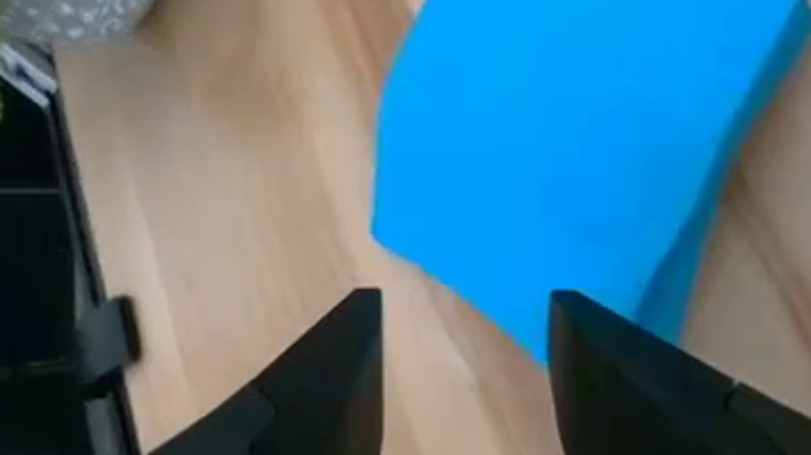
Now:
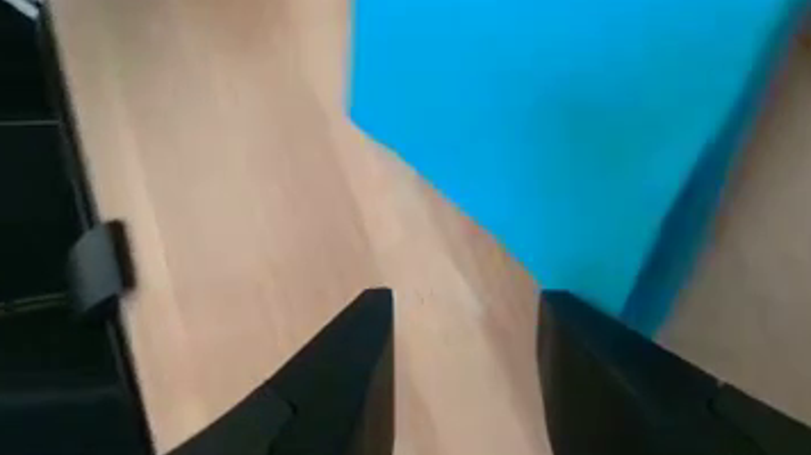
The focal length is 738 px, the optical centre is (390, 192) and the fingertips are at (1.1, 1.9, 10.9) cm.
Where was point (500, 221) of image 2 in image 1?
[495, 303]
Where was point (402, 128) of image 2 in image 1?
[416, 236]
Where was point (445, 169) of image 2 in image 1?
[451, 262]
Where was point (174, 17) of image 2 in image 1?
[191, 117]
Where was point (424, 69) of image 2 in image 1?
[432, 181]
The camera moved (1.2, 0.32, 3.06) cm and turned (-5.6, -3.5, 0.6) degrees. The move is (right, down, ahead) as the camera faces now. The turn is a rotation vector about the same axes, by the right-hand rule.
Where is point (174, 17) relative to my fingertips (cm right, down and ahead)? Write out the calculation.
In image 1: (191, 117)
Lens distortion: small
With the camera's turn undone = (191, 117) rotated by (5.6, 3.5, -0.6) degrees = (235, 47)
Parallax in x = 235 - 174 = 61 px
Pixels from centre = 235 - 390 = -155 px
Depth = (focal length * move right - pixels from centre * move ahead) / parallax = (738 * 1.2 - (-155) * 3.06) / 61 = (885.6 - (-474.3)) / 61 = 1359.9 / 61 = 22.3 cm
Right of the camera = (x - centre x) * depth / focal length = (174 - 390) * 22.3 / 738 = -6.5 cm
Down from the camera = (y - centre y) * depth / focal length = (17 - 192) * 22.3 / 738 = -5.3 cm
From the fingertips = (right, down, depth) - fingertips = (-6.5, -5.3, 22.3) - (1.1, 1.9, 10.9) = (-7.6, -7.2, 11.4) cm
Between the fingers? no
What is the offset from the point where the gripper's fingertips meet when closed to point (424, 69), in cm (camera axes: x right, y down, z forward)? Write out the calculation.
In image 1: (432, 181)
Lens distortion: small
With the camera's turn undone = (432, 181) rotated by (5.6, 3.5, -0.6) degrees = (477, 108)
Parallax in x = 477 - 424 = 53 px
Pixels from centre = 477 - 390 = 87 px
Depth = (focal length * move right - pixels from centre * move ahead) / parallax = (738 * 1.2 - 87 * 3.06) / 53 = (885.6 - 266.22) / 53 = 619.38 / 53 = 11.7 cm
Right of the camera = (x - centre x) * depth / focal length = (424 - 390) * 11.7 / 738 = 0.5 cm
Down from the camera = (y - centre y) * depth / focal length = (69 - 192) * 11.7 / 738 = -1.9 cm
From the fingertips = (right, down, depth) - fingertips = (0.5, -1.9, 11.7) - (1.1, 1.9, 10.9) = (-0.6, -3.8, 0.8) cm
Between the fingers? no
